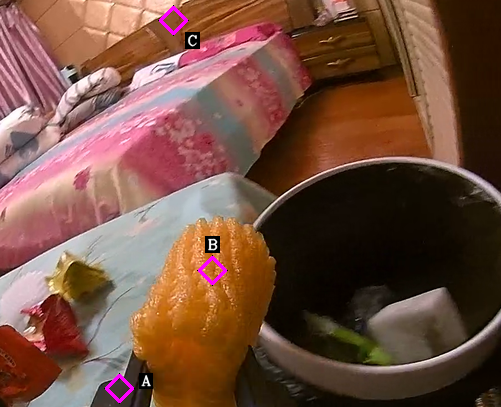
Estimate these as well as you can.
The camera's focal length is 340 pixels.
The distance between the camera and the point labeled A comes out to 81 millimeters.
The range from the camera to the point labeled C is 2448 millimeters.
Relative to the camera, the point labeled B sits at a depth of 117 millimeters.
